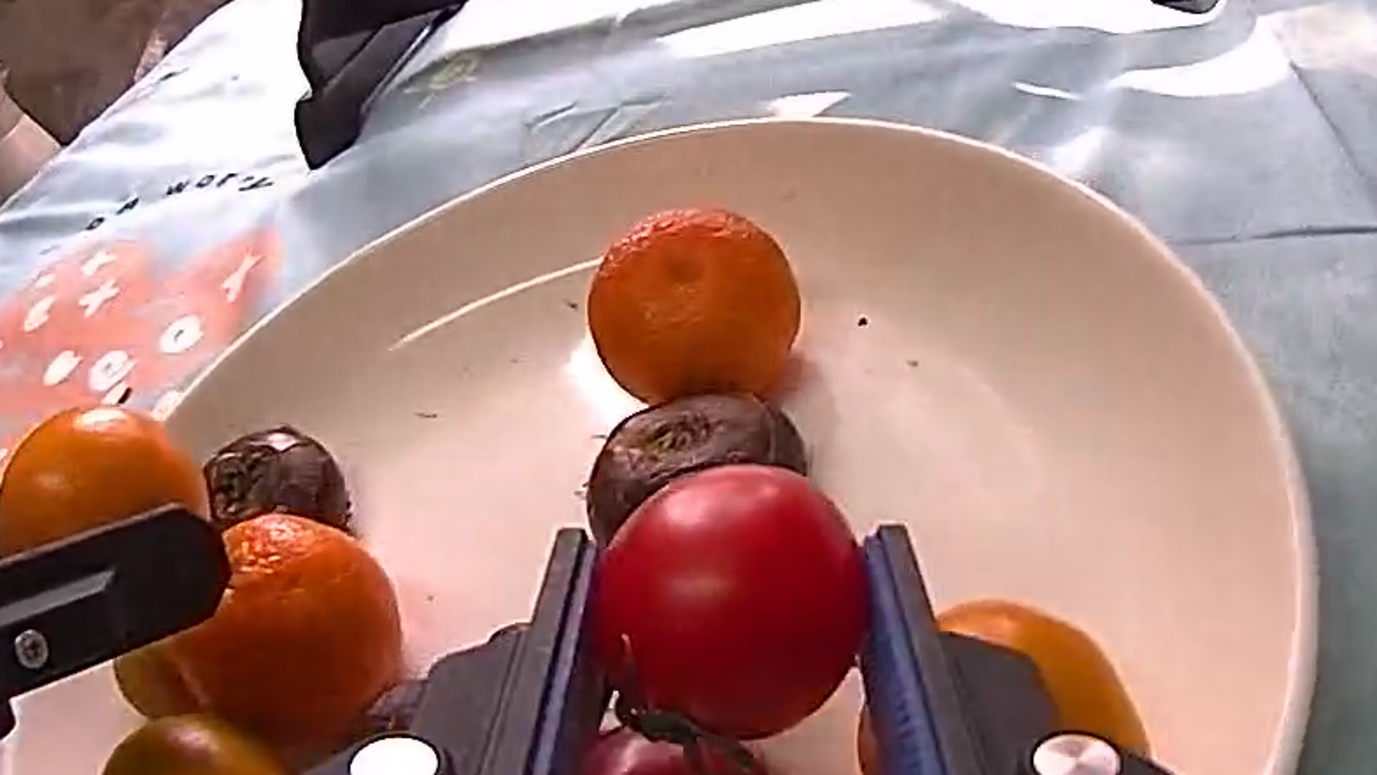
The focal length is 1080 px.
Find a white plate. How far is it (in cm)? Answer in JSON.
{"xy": [1020, 383], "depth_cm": 20.9}
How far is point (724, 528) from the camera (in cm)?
10.7
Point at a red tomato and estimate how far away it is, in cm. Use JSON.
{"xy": [729, 604], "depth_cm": 10.3}
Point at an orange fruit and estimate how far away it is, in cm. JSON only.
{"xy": [689, 295], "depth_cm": 21.8}
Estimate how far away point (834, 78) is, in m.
0.340
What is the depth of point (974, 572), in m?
0.182
